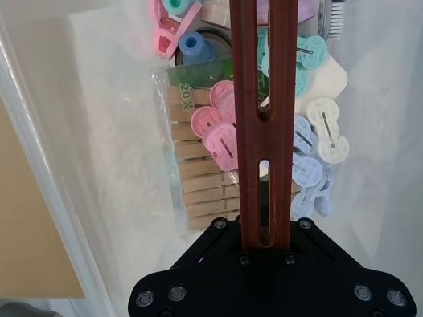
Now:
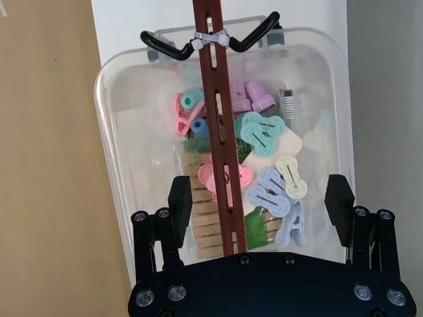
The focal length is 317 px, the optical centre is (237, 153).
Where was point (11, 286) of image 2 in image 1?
out of view
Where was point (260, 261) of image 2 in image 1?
on the gripper
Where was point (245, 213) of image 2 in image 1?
[259, 175]
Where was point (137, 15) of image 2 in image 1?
out of view
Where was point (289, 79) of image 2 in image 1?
out of view
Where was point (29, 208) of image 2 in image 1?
out of view
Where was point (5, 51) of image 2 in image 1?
out of view
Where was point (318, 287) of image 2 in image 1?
on the gripper
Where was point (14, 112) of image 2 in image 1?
out of view
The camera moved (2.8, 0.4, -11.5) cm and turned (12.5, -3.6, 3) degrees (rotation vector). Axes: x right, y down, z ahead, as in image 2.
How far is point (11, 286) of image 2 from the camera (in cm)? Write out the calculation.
Match in image 1: out of view, so can't triangulate
Depth by eye ≈ 49.2 cm
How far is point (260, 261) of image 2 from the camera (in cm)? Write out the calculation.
Match in image 1: it moves with the camera, so can't triangulate
Depth by eye ≈ 12.1 cm
